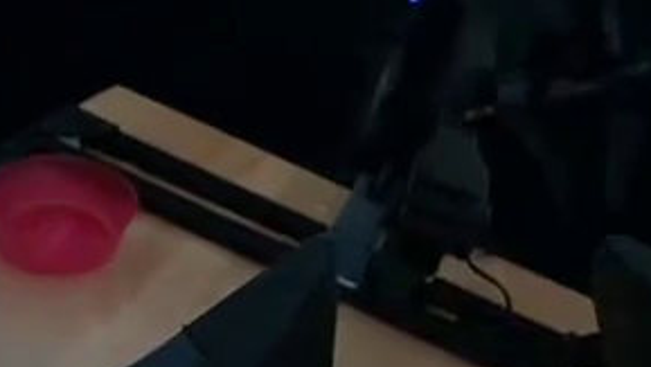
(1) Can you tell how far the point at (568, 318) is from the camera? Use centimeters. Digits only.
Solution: 77.7
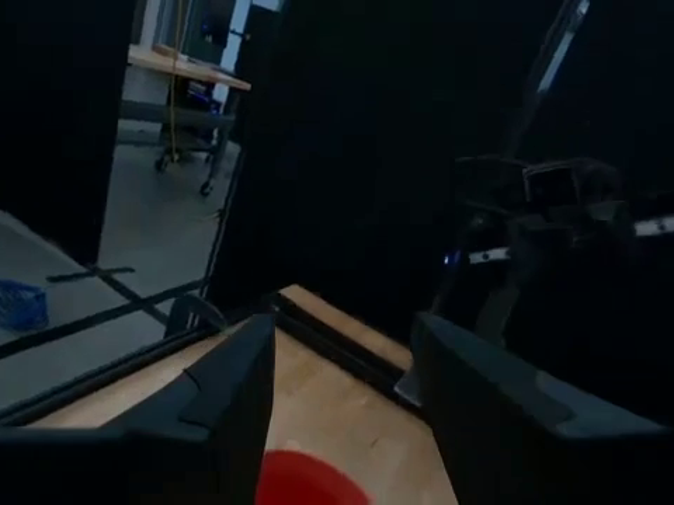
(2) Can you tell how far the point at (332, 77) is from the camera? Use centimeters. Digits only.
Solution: 126.7
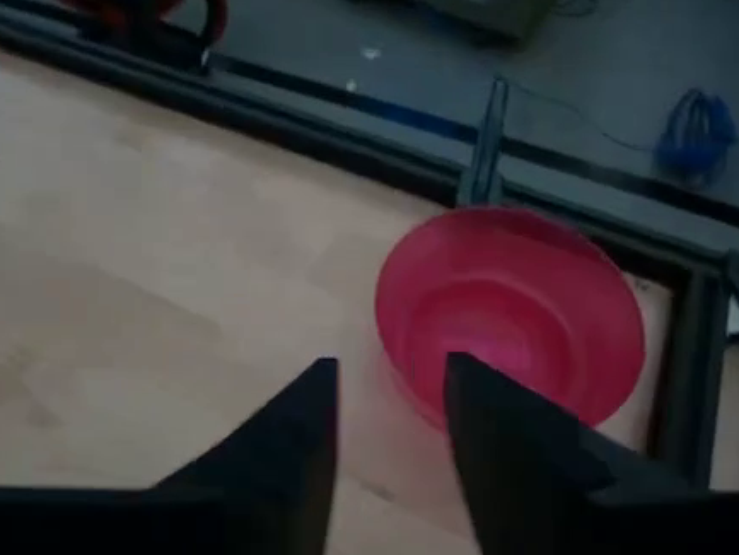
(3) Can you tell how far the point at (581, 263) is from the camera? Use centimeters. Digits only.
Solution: 27.9
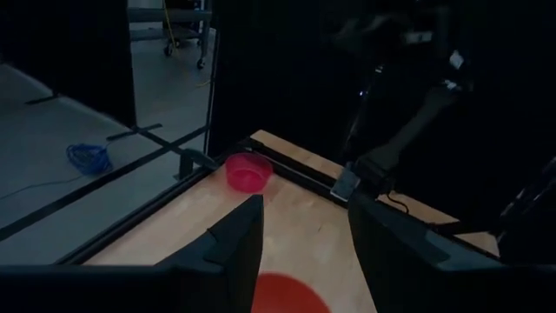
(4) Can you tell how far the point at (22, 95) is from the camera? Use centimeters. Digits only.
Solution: 227.7
